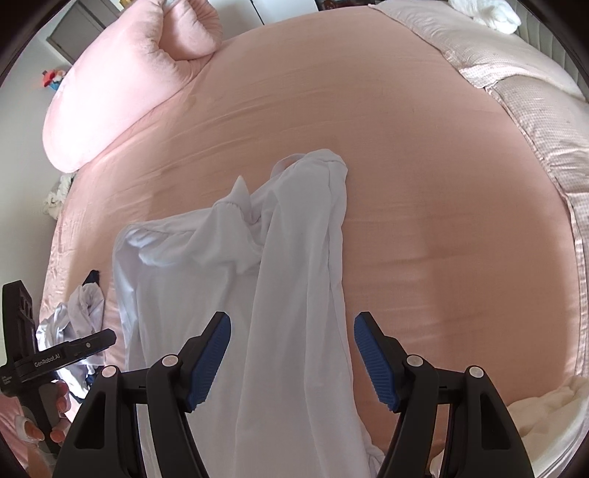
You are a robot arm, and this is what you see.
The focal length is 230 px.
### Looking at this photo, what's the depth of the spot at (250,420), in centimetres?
15.0

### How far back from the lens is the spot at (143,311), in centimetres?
23.6

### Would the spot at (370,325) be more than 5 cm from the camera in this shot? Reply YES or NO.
YES.

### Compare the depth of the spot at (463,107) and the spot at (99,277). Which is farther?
spot at (99,277)

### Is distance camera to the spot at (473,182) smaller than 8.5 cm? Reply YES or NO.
NO.

